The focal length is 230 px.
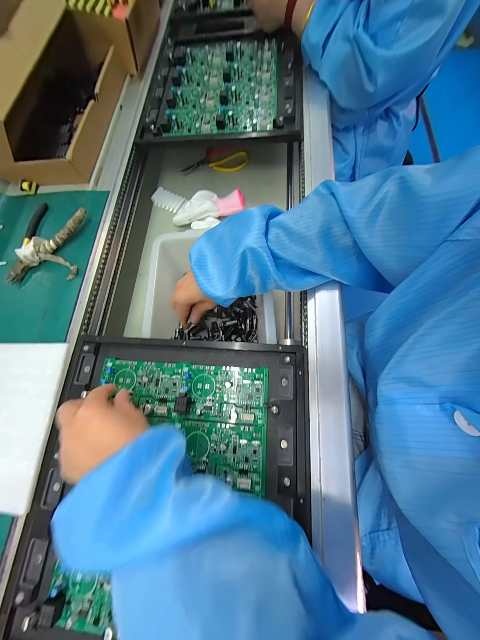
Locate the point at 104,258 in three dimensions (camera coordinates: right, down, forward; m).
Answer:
(-0.227, -0.103, 0.380)

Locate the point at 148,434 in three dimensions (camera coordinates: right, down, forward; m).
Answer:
(-0.082, 0.102, 0.202)

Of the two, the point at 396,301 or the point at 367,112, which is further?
the point at 367,112

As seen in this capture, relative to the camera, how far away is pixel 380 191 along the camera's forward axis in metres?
0.240

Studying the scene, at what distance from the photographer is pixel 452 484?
0.179 metres

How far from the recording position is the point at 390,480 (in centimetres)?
21.5

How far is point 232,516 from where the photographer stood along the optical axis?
6.90 inches

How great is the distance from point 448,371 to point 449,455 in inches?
2.77

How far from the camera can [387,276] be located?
279 millimetres

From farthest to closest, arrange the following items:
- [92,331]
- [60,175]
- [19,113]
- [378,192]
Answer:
[19,113]
[60,175]
[92,331]
[378,192]

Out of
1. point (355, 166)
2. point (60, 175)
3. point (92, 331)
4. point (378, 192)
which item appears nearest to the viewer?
point (378, 192)

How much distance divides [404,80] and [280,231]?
411mm

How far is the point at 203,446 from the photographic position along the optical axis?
0.279 m

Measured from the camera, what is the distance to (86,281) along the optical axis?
0.360 m

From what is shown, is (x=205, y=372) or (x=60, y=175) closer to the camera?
(x=205, y=372)

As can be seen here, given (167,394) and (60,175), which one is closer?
(167,394)

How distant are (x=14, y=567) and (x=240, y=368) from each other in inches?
13.10

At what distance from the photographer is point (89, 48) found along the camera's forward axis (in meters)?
0.460

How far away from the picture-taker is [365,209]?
0.825ft

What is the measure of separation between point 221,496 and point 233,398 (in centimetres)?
11.8

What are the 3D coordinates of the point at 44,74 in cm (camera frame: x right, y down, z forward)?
(-42.7, -53.5, 49.3)

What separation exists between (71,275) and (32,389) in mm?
171

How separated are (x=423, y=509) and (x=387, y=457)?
0.048 metres
